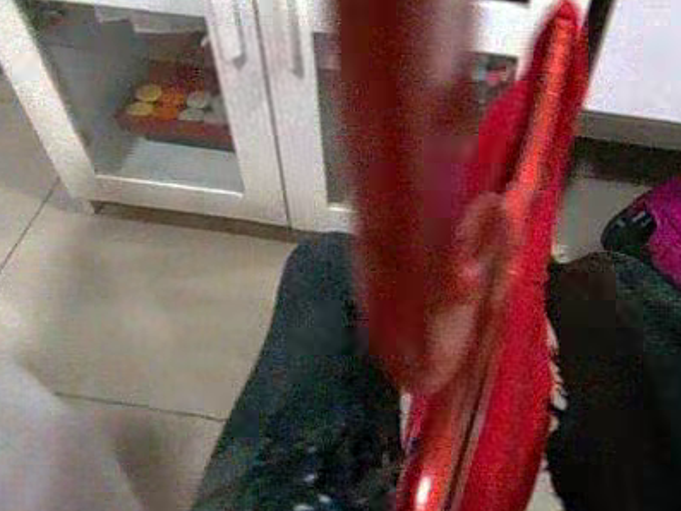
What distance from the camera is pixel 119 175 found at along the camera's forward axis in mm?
1057

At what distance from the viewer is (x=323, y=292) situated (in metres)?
0.079

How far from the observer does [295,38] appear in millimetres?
760

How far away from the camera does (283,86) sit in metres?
0.820

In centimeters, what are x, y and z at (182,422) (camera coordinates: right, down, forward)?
(-20.0, 21.3, 93.9)

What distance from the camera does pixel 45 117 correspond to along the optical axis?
96.9cm

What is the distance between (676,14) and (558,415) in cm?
67.8

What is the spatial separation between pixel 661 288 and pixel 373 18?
0.048 m

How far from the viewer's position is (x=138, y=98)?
3.601ft

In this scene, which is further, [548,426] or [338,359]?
[548,426]

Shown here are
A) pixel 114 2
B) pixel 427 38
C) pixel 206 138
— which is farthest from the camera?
pixel 206 138

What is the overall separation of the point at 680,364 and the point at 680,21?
696mm

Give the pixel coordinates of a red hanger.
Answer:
(479, 371)

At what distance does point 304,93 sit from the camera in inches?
32.35

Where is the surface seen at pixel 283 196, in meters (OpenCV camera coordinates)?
(-0.078, -0.083, 0.980)

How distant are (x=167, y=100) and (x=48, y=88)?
0.202m

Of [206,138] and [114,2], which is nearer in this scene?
[114,2]

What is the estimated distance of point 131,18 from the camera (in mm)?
845
